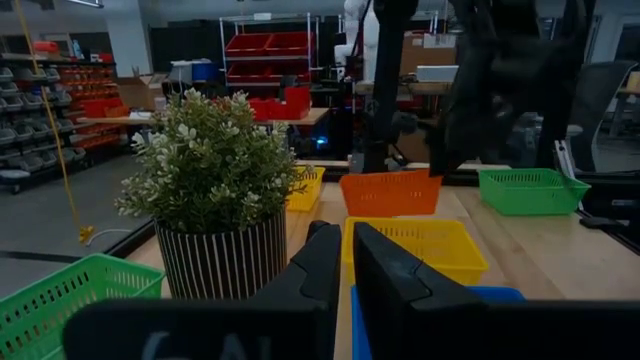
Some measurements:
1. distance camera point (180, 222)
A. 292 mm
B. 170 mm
A.
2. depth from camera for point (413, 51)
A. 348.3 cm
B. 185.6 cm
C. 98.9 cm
B.
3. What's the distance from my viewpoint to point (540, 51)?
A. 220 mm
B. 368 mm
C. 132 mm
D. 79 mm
B.
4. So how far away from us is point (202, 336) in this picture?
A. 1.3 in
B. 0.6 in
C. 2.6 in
A.
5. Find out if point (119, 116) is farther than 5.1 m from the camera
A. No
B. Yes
A.
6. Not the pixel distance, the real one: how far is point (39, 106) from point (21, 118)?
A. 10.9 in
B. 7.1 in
B.
